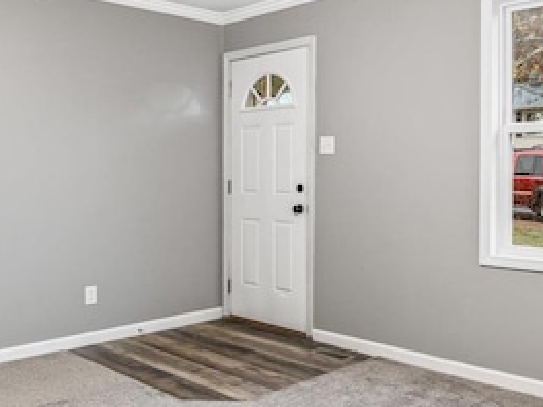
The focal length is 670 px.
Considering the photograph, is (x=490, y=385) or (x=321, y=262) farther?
(x=321, y=262)

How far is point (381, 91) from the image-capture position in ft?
14.5

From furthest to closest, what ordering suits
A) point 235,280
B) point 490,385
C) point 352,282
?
1. point 235,280
2. point 352,282
3. point 490,385

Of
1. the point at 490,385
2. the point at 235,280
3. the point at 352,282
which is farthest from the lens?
the point at 235,280

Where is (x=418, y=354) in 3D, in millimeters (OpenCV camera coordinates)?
(909, 939, 4280)

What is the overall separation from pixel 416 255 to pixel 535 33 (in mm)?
1483

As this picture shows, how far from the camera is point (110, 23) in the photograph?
15.6 ft

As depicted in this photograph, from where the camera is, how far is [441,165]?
4.15 meters

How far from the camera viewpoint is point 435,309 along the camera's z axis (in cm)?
420

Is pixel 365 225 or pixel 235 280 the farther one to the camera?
pixel 235 280

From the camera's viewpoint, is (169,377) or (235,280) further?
(235,280)

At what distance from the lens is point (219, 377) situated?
400cm

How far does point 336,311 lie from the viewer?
4.74m

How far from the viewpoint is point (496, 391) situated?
3.82 metres

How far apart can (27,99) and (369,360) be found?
2804 mm

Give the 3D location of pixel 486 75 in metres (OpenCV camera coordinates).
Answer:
(1.23, -0.74, 3.91)

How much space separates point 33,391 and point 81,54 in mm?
2278

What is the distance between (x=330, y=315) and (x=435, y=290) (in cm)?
87

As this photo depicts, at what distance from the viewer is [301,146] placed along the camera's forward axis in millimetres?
4947

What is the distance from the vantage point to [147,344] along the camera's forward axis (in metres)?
4.71

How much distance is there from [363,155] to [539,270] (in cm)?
135

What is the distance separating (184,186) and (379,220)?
163 centimetres

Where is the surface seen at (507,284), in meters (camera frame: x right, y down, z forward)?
(1.32, 0.45, 3.89)
